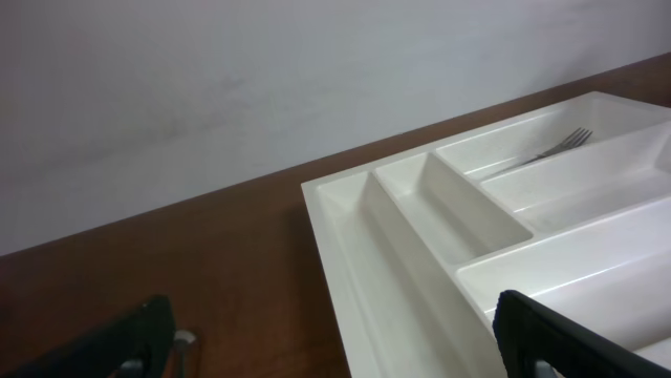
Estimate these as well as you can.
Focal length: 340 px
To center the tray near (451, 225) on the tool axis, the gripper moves 0.128 m to the right and 0.131 m down.
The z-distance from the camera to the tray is 0.382 m.
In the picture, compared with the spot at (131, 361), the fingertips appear higher.
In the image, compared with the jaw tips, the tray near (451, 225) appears higher.
